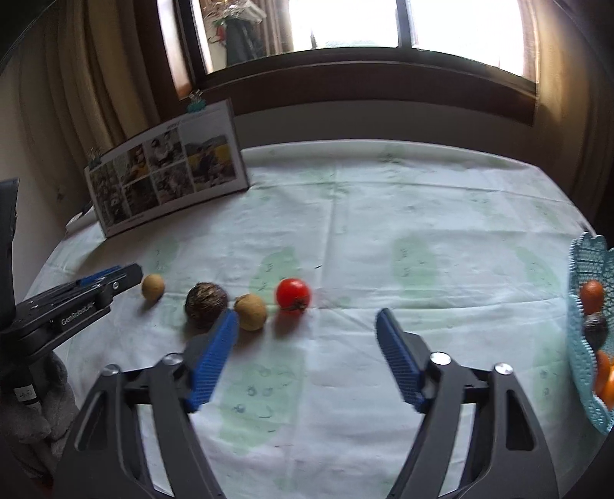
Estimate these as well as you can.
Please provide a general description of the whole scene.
A table covered with a white and green patterned cloth stands before a bright window with curtains. Several round, fruit-like items lie on the cloth, with a board of photographs behind them and a turquoise basket of similar items at the right edge. Black gripper fingers with blue pads extend into the foreground, and part of another black device is visible at the left.
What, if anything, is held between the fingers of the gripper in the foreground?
Nothing; the gripper is open and empty.
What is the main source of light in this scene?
Daylight from the window.
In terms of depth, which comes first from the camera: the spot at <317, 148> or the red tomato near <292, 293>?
red tomato near <292, 293>
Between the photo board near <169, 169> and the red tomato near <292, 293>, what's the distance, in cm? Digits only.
28.2
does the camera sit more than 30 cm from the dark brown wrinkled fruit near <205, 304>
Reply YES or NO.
NO
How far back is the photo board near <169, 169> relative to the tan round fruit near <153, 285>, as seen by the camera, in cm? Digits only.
10.1
